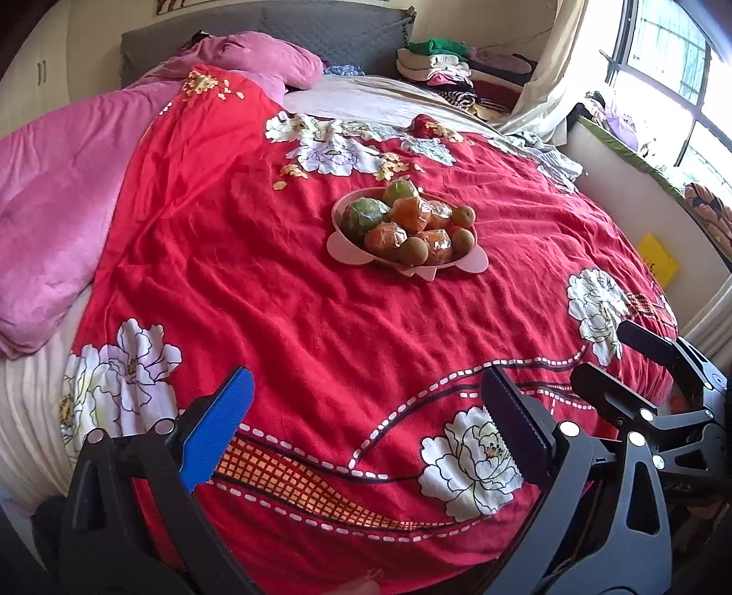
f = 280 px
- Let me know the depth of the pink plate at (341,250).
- That's 24.9 cm.
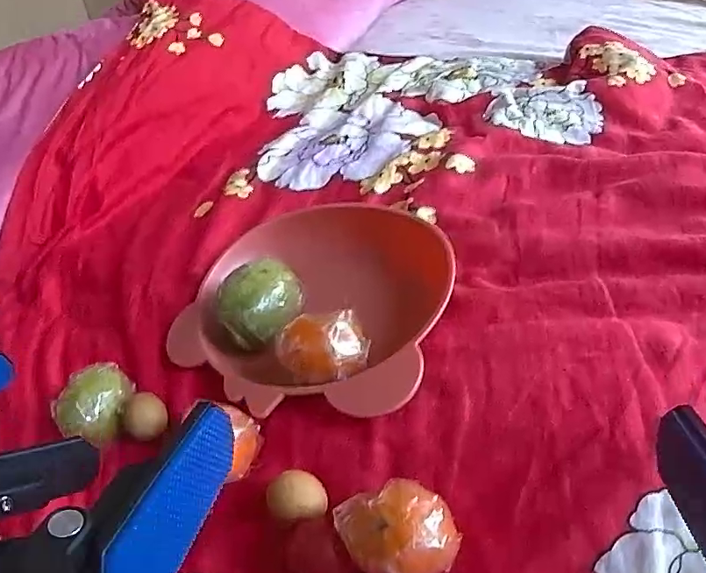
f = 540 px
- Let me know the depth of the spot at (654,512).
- That's 16.3 cm.
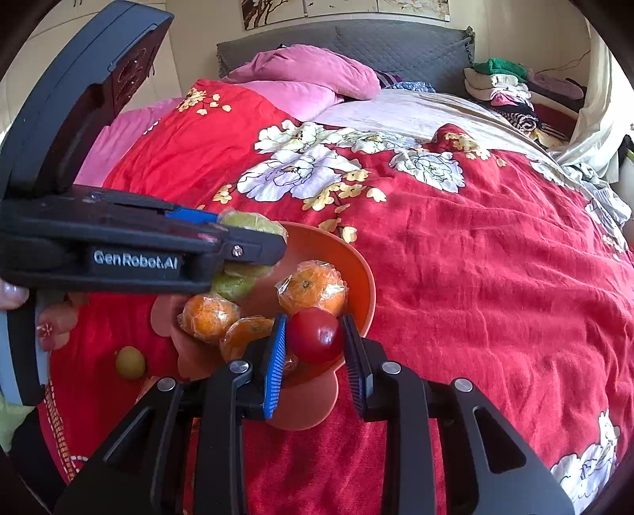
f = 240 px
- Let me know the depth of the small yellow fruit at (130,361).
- That's 12.8 cm.
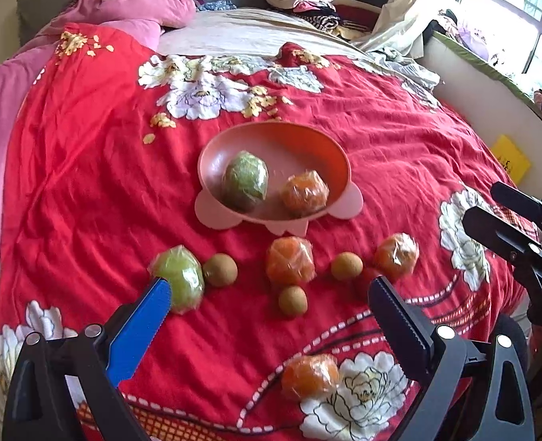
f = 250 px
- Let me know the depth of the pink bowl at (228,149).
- That's 25.6 cm.
